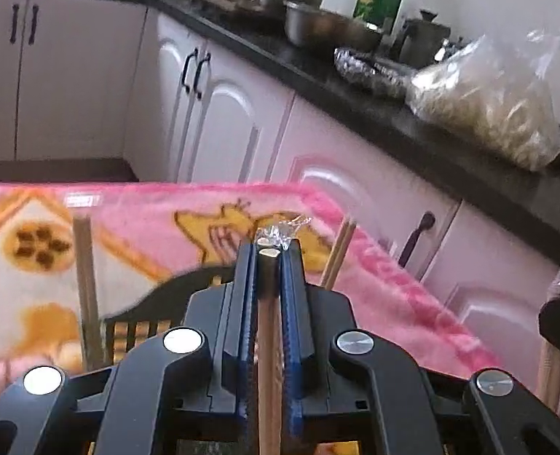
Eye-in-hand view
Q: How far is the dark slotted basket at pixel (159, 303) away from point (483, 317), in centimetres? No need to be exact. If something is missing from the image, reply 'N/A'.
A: 47
